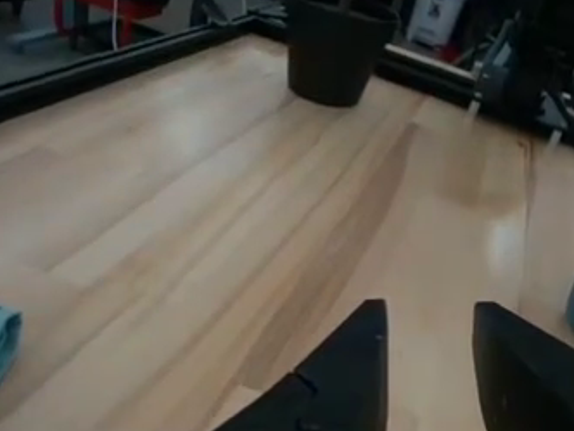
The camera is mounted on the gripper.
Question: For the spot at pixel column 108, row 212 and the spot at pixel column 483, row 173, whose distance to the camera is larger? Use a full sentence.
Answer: Measured from the camera, the farther of the spot at pixel column 108, row 212 and the spot at pixel column 483, row 173 is the spot at pixel column 483, row 173.

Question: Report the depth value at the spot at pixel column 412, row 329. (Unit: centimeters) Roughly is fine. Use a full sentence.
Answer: The estimated depth of the spot at pixel column 412, row 329 from the camera is 32cm.

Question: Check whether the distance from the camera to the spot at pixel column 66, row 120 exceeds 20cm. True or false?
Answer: True

